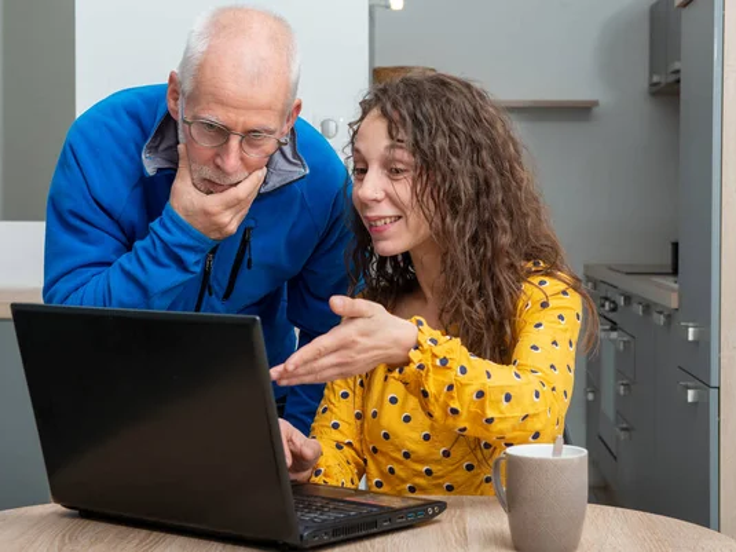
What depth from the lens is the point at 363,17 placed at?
2967 millimetres

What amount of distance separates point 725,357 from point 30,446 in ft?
5.49

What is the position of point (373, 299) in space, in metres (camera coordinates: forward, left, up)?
(1.57, -0.01, -0.03)

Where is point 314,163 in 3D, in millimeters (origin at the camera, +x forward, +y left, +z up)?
(1727, 83, 175)

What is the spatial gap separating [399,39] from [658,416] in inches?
79.9

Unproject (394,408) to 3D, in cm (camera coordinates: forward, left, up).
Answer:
(145, -3, -17)

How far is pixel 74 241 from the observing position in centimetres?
160

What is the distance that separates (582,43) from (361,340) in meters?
3.64

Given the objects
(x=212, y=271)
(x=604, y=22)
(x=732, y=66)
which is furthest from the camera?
(x=604, y=22)

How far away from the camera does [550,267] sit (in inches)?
56.8

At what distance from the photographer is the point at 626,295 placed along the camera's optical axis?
3.69m

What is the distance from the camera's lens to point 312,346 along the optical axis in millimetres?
1047

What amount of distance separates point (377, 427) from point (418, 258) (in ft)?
0.77

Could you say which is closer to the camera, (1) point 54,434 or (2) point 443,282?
(1) point 54,434

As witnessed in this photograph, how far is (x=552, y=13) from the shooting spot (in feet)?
14.7

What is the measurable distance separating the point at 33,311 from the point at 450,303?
1.90 feet

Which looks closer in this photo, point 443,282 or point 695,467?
point 443,282

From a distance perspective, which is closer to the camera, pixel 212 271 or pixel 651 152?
pixel 212 271

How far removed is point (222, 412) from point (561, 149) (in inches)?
148

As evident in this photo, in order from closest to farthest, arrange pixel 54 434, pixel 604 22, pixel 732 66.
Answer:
1. pixel 54 434
2. pixel 732 66
3. pixel 604 22

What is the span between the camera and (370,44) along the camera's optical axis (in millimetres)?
3250

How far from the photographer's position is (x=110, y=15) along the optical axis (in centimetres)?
297

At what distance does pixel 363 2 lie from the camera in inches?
117
